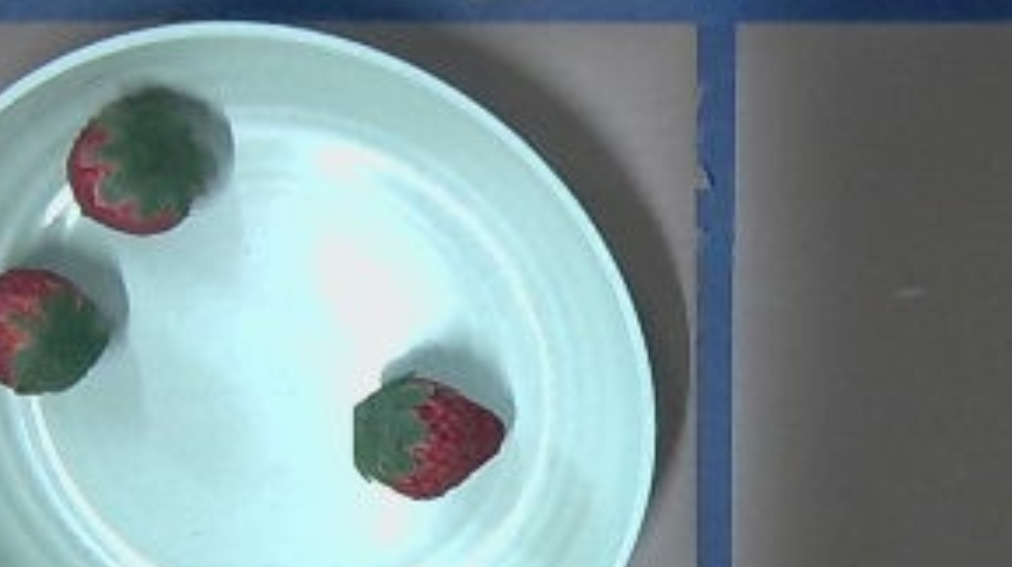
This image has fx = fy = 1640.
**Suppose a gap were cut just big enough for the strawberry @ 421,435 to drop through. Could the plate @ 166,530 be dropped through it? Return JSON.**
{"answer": "no"}

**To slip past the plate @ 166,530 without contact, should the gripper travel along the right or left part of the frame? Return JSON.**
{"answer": "right"}

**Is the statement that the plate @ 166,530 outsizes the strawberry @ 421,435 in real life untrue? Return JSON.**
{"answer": "no"}

